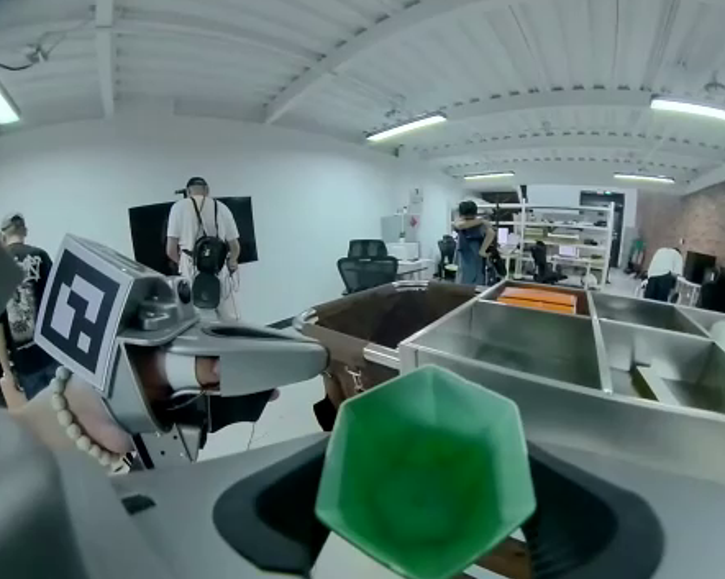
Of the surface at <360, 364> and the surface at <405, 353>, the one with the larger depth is the surface at <360, 364>.
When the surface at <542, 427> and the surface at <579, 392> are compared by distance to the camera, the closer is the surface at <579, 392>.
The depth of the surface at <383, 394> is ten centimetres.
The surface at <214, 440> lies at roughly one hundred forty-three centimetres from the camera.
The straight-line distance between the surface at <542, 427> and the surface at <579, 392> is five centimetres.
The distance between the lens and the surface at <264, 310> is three hundred thirty-two centimetres.
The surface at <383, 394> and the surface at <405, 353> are seventeen centimetres apart.
